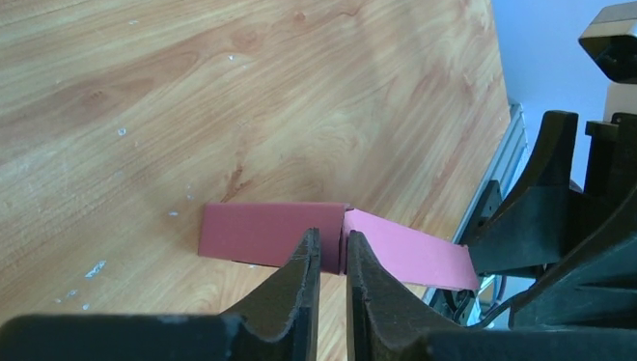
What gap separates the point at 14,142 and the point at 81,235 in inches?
1.50

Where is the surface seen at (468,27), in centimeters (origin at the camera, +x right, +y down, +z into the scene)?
(17.8, -18.1, 48.7)

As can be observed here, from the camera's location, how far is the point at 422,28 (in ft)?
1.270

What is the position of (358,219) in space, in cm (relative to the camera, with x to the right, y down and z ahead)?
(1.5, 1.4, 15.2)

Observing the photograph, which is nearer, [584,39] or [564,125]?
[584,39]

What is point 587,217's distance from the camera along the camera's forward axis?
24.4 centimetres

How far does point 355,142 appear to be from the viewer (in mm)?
296

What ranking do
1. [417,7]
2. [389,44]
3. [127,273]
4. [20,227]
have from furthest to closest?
[417,7] > [389,44] > [127,273] > [20,227]

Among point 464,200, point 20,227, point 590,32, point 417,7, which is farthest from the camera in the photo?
point 464,200

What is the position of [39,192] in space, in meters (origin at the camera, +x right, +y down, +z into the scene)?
(-0.095, 0.004, 0.145)

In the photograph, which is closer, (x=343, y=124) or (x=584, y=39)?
(x=584, y=39)

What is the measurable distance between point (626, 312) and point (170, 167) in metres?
0.234

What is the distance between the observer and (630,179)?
213 millimetres

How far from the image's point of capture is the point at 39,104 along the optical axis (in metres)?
0.146

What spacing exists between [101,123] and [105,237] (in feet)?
0.143

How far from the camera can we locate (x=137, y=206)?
172 millimetres

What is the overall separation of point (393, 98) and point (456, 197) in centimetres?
16.1

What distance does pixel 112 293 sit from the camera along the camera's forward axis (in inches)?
6.40

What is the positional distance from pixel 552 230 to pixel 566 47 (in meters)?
0.458

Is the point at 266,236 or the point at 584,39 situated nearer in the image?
the point at 266,236

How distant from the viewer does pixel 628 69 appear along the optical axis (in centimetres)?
21.3

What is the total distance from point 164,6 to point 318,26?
0.108m

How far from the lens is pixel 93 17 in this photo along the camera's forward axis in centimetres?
16.0
